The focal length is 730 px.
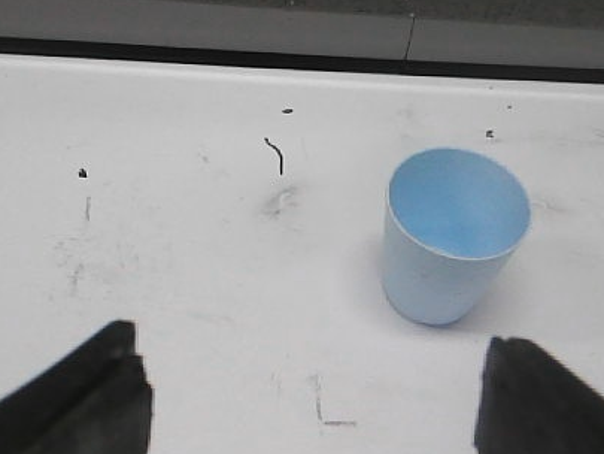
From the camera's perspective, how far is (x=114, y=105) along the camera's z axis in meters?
0.517

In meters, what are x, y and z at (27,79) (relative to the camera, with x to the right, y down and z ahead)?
(-0.194, -0.104, 0.527)

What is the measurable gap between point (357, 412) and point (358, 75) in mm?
271

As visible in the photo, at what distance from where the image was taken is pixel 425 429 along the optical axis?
0.386 meters

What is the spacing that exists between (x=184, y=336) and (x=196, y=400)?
0.039 m

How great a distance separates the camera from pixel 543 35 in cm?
53.1

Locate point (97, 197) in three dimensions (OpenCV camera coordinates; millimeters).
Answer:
(-128, -18, 467)

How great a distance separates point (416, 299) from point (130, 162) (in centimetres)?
21.2

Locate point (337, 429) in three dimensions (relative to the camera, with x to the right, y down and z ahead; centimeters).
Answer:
(1.9, 10.5, 38.3)

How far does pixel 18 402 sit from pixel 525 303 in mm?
390

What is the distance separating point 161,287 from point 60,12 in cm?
22.5

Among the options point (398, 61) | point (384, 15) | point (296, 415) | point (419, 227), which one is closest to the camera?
point (296, 415)

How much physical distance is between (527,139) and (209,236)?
9.47 inches

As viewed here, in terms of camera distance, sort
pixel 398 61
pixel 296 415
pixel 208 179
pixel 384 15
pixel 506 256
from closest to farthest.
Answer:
pixel 506 256 < pixel 296 415 < pixel 208 179 < pixel 384 15 < pixel 398 61

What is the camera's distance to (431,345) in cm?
41.8

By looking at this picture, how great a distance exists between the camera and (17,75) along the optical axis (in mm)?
529

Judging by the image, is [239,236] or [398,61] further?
[398,61]

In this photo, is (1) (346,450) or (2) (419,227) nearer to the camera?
(1) (346,450)

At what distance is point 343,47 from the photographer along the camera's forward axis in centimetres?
54.5

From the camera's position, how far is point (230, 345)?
40.8cm

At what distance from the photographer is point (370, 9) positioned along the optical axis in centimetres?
50.9

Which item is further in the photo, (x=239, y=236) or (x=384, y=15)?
(x=384, y=15)

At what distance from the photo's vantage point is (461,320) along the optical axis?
1.410 ft
